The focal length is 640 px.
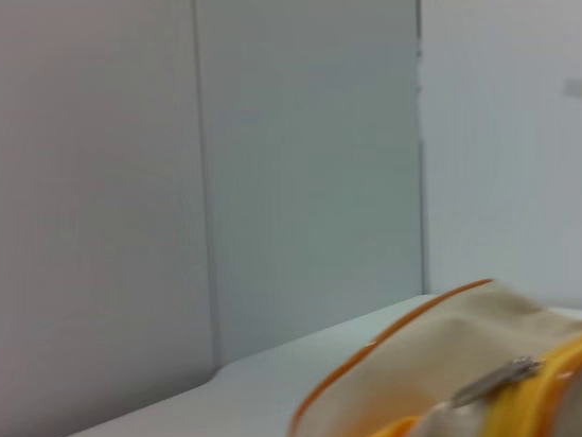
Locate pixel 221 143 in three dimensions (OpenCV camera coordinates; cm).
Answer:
(-6.4, -6.9, 59.8)

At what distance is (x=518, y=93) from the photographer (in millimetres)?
803

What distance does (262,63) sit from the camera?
2.066 feet

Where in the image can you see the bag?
(415,366)

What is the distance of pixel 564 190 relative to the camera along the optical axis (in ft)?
2.59

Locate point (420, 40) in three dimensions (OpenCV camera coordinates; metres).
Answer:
(0.166, -0.228, 0.834)

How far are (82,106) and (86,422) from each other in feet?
0.81

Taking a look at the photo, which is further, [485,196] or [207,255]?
[485,196]

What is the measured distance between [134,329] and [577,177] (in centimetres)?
55.1

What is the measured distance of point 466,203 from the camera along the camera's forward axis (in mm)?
857

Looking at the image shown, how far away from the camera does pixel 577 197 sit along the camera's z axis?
2.569ft

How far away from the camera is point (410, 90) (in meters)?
0.82

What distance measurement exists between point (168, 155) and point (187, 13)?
0.12m

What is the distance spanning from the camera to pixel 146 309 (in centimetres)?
54.7

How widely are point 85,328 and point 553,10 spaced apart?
630 mm

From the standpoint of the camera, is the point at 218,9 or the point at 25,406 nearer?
the point at 25,406

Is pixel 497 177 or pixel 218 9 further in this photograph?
pixel 497 177

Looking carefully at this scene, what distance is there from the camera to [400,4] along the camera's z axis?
0.79 metres
